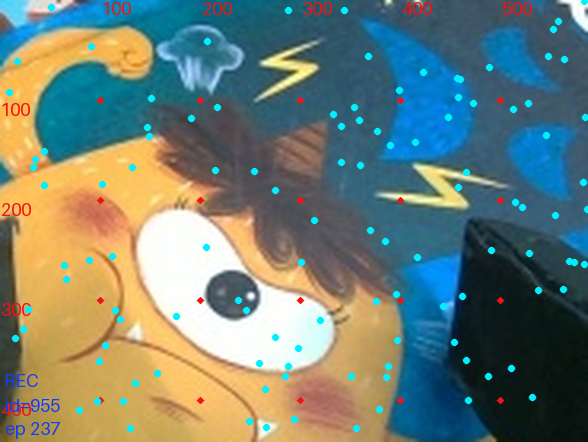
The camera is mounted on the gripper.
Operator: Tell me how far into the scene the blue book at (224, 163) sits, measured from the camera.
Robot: The depth is 12.3 centimetres.
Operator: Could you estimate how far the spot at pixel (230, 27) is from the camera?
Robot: Depth: 14.0 centimetres.
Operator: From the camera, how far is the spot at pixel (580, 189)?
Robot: I'd say 12.9 centimetres.
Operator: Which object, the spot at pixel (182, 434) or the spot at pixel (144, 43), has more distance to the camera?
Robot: The spot at pixel (144, 43) is the farther one.
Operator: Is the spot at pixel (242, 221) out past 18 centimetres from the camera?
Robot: No.
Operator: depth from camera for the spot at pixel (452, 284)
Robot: Estimated at 11.6 centimetres.
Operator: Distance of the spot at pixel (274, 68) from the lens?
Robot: 13.5 centimetres or so.
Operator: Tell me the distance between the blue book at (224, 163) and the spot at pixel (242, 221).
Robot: About 1.2 centimetres.
